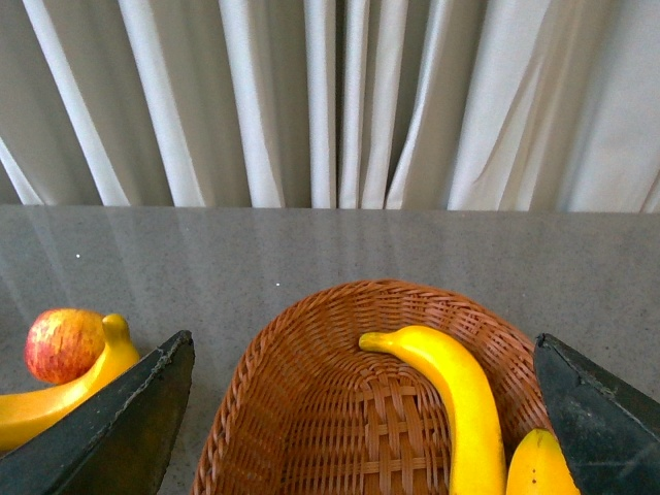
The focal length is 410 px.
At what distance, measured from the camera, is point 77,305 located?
474 mm

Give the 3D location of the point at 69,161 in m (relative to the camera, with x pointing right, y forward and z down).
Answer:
(-0.441, 0.689, -0.154)

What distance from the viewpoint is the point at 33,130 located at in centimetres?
64.5

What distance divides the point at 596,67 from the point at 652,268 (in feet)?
0.889

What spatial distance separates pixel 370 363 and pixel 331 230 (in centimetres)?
27.5

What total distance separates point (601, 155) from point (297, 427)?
1.827ft

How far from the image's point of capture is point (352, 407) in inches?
13.18

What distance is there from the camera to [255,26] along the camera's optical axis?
0.512 meters

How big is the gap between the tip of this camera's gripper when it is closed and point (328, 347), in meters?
0.285

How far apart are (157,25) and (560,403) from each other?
601mm

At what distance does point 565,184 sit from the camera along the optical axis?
635mm

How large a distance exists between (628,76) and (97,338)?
66.3 cm

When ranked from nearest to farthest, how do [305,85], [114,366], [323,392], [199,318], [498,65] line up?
[114,366] < [323,392] < [199,318] < [498,65] < [305,85]

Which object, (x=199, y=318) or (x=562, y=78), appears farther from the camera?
(x=562, y=78)

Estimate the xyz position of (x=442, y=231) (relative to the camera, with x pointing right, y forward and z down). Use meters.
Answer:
(0.165, 0.602, -0.030)

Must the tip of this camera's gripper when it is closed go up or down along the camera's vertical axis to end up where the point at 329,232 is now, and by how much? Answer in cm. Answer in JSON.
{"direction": "up", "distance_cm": 5.1}

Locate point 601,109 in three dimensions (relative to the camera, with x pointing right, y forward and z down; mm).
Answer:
(367, 549, -192)

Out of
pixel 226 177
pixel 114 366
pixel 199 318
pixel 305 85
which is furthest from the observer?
pixel 226 177

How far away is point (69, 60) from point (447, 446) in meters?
0.648

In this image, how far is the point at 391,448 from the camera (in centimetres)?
30.5

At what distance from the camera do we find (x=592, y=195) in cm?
61.5

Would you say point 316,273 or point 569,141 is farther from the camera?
point 569,141

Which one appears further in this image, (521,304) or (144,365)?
(521,304)

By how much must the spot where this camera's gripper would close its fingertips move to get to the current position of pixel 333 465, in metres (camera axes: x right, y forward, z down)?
(-0.005, 0.194, 0.132)

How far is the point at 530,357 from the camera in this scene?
0.312 meters

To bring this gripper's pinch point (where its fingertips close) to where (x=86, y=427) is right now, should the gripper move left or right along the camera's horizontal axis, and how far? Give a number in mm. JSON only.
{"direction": "left", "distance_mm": 48}

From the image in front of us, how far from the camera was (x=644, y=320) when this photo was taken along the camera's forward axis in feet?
1.441
